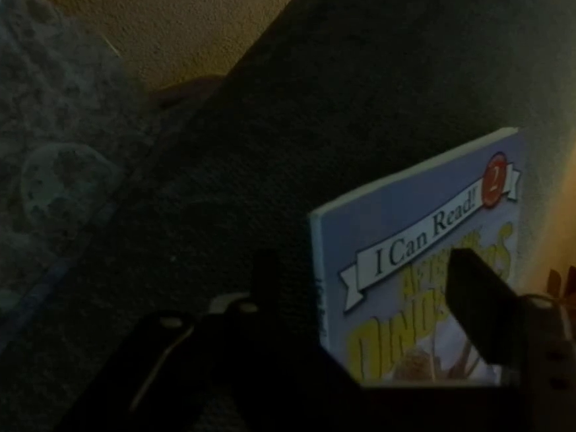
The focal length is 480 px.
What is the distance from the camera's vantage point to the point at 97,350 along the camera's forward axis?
18.7cm

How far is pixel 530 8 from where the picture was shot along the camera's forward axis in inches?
10.85

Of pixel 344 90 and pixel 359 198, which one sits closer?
pixel 359 198

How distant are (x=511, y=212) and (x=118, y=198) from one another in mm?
202

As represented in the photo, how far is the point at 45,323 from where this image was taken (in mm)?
205

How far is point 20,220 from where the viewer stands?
227 mm

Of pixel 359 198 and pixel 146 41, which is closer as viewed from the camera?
pixel 359 198

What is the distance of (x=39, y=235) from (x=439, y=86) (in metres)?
0.209

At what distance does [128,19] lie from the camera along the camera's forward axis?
809mm

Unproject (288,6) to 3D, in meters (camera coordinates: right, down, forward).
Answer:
(0.000, -0.136, 0.312)

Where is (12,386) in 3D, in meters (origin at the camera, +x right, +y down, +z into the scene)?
(-0.110, 0.068, 0.192)

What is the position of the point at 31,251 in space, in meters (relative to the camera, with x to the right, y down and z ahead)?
(-0.125, 0.017, 0.233)

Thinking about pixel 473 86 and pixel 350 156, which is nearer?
pixel 350 156

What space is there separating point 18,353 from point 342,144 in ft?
0.543

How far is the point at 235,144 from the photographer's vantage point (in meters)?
0.227

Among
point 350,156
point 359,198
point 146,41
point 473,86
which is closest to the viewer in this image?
point 359,198

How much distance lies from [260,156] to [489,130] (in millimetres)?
116

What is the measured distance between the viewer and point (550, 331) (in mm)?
108

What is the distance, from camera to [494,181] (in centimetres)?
22.3

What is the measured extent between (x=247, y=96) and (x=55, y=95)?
0.092 metres

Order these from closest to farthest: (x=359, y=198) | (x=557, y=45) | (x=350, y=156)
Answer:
(x=359, y=198), (x=350, y=156), (x=557, y=45)

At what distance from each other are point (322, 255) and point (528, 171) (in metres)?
0.179

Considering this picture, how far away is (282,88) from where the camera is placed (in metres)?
0.241
